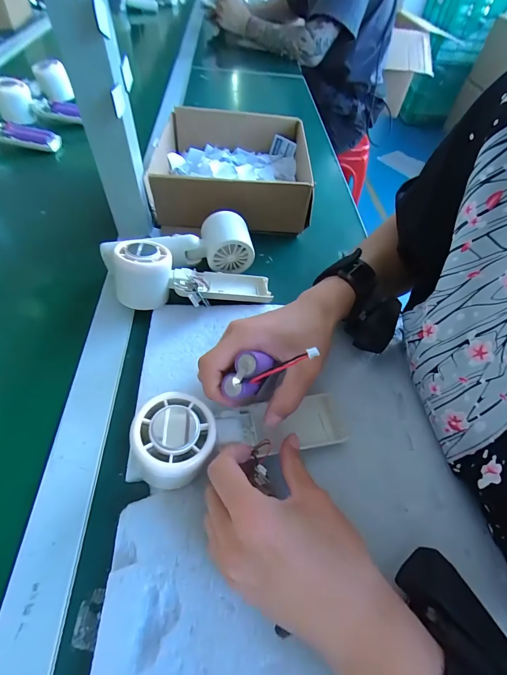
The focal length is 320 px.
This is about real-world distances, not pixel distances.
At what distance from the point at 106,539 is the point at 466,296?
0.31m

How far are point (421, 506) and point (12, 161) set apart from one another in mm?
774

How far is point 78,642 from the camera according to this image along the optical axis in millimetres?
200

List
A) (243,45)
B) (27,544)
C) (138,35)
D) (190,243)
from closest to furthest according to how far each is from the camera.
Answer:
1. (27,544)
2. (190,243)
3. (243,45)
4. (138,35)

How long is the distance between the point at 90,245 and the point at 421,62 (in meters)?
1.63

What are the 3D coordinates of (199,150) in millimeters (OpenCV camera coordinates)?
(-86, -300, 516)

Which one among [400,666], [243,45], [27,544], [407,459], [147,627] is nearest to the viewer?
[400,666]

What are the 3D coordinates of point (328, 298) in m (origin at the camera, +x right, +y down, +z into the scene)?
(0.065, -0.034, 0.280)

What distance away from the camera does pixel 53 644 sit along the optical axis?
199 mm

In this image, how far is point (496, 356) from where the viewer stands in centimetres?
22.3

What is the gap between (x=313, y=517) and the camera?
0.19 metres

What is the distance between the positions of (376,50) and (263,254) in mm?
1192

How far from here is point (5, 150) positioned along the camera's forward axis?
0.57m

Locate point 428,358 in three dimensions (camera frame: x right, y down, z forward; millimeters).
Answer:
(137, 16, 252)

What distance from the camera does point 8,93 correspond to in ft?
1.84

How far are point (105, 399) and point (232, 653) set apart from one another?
0.20 m

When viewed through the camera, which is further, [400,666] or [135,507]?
[135,507]

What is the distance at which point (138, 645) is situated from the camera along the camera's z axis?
0.634ft

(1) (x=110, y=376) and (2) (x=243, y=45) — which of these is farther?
(2) (x=243, y=45)

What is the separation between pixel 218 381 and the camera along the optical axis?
8.90 inches

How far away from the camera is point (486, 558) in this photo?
23.4 centimetres

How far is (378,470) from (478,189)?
0.22 meters

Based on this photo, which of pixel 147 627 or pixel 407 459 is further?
pixel 407 459
